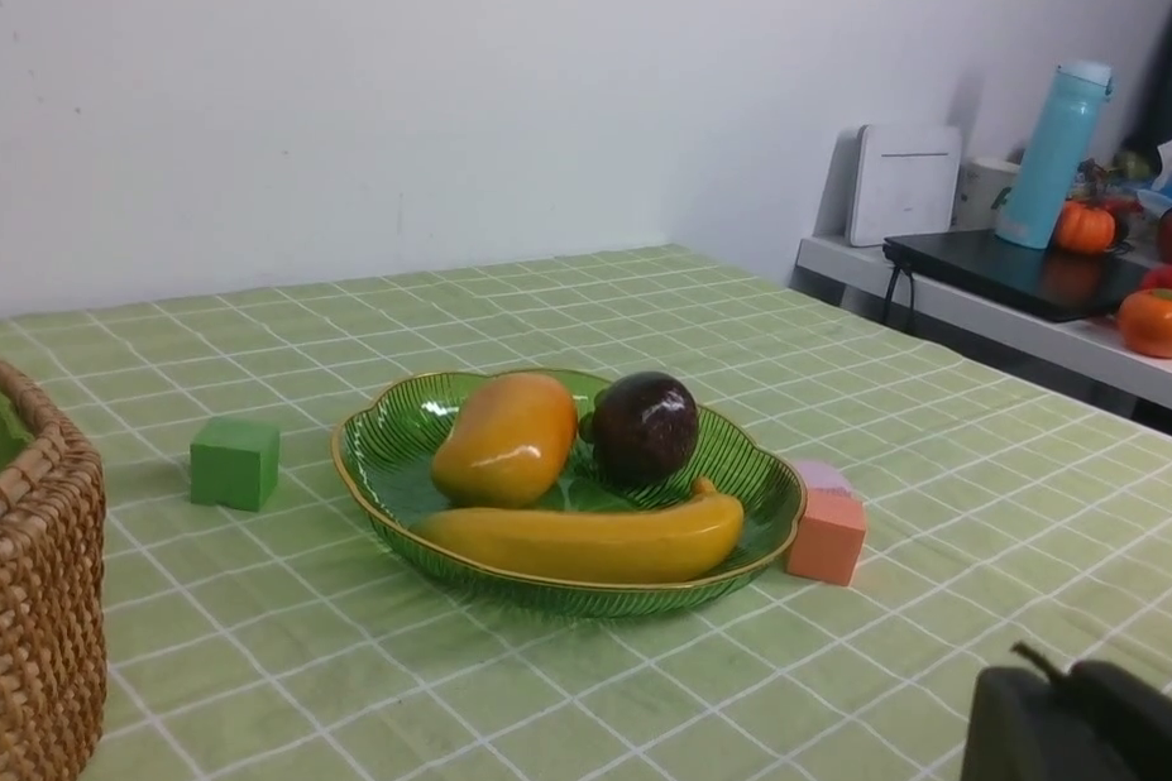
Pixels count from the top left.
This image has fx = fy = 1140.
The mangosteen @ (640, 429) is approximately 63 mm in width.
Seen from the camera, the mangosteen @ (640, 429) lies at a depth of 628 mm.
